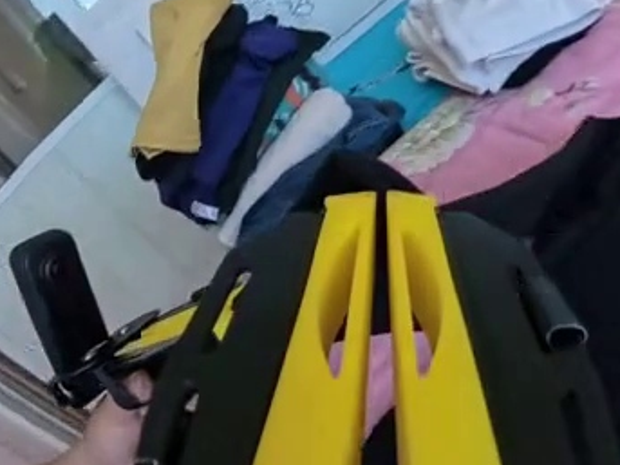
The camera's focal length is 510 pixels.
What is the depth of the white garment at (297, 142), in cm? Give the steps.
True size ≈ 30.1 cm
Opposite edges: (227, 216), (341, 97)
Size in pixels = √((341 - 227)² + (216 - 97)²) = 165 px
Depth = focal length × true size / size in pixels = 510 × 30.1 / 165 = 93.0 cm
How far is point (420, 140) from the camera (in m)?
0.885
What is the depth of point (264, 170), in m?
0.899
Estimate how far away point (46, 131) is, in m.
1.385
